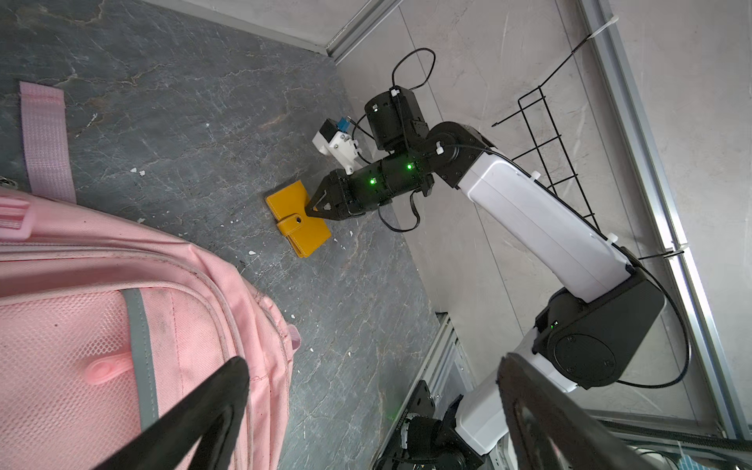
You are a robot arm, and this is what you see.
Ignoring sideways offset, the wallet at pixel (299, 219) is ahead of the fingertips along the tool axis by 33 cm.
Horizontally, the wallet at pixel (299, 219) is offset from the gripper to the left.
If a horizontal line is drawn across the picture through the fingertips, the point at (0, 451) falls below it.
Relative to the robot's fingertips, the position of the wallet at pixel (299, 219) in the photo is higher.
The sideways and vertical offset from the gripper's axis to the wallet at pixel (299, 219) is 12 cm left and 10 cm down.
